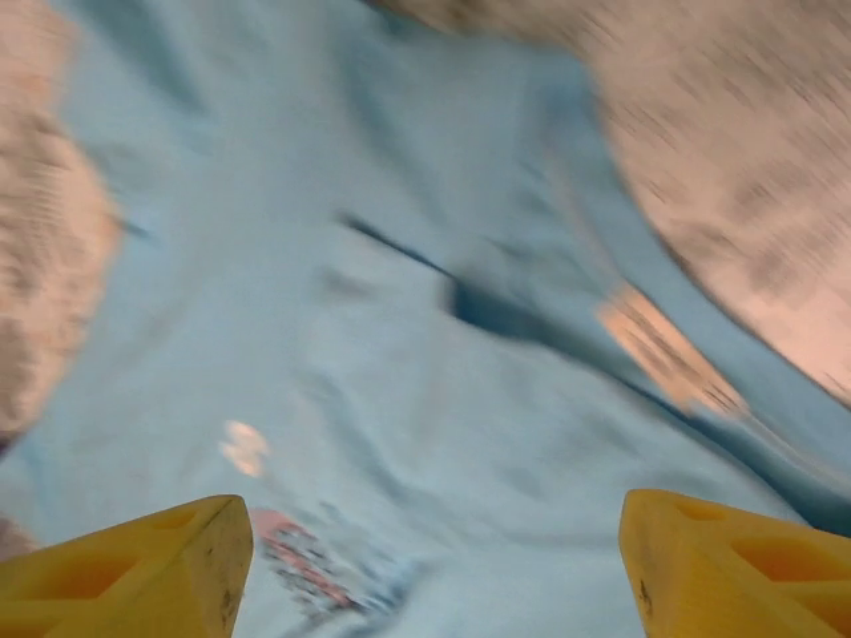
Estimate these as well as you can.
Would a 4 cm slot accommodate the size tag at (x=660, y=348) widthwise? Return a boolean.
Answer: true
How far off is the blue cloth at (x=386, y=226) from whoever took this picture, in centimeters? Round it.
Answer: 21 cm
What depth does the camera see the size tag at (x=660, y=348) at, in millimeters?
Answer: 173 mm
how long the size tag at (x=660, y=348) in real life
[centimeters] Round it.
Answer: 5 cm
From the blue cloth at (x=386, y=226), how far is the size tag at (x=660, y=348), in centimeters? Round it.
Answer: 11 cm
